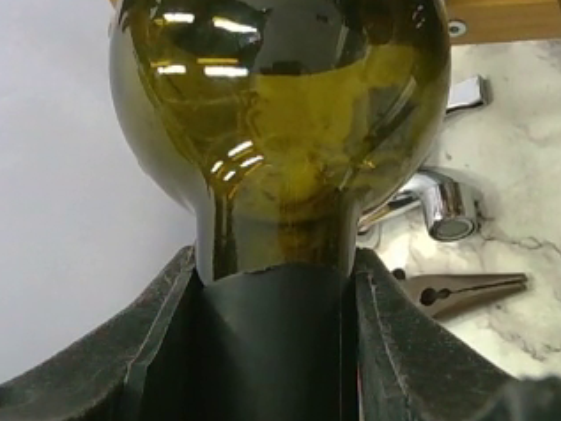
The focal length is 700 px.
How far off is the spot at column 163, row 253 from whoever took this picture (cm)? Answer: 54.0 centimeters
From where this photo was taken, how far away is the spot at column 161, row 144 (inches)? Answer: 5.1 inches
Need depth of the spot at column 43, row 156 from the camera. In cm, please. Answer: 48.7 centimeters
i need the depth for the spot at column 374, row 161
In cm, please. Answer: 13.1 centimeters
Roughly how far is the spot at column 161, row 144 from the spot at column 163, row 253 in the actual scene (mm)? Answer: 417 millimeters
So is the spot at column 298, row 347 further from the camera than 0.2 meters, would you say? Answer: no
